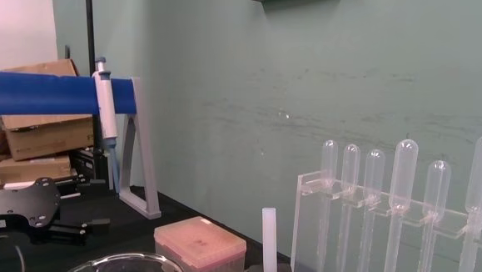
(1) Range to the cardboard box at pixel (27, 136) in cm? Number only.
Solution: 158.6
